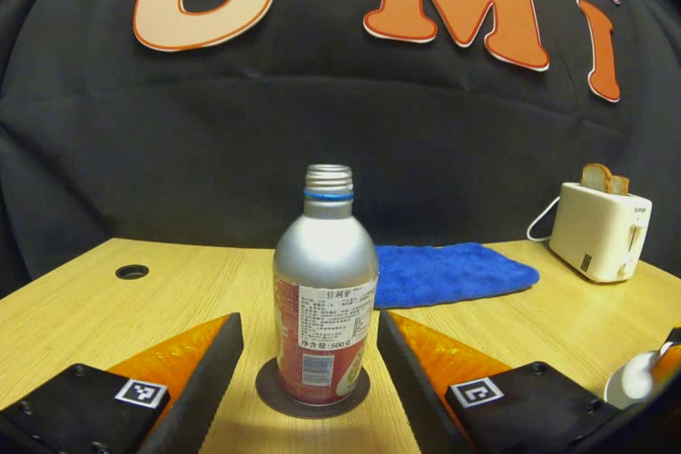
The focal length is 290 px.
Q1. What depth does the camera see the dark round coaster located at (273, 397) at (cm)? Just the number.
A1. 16.6

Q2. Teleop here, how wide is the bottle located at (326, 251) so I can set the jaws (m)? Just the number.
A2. 0.052

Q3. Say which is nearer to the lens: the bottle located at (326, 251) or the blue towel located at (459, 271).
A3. bottle

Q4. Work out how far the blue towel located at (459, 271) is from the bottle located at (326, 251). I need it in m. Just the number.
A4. 0.307

